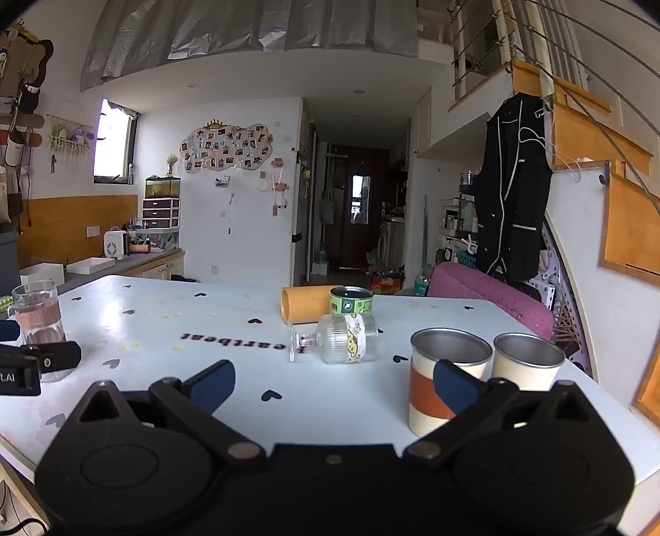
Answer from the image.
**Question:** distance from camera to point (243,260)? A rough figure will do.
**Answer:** Estimated at 282 cm.

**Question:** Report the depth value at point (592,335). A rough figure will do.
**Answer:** I'd say 56 cm.

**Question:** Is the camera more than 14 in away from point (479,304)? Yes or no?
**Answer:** Yes.

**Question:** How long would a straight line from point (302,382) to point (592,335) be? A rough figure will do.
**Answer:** My estimate is 70 cm.

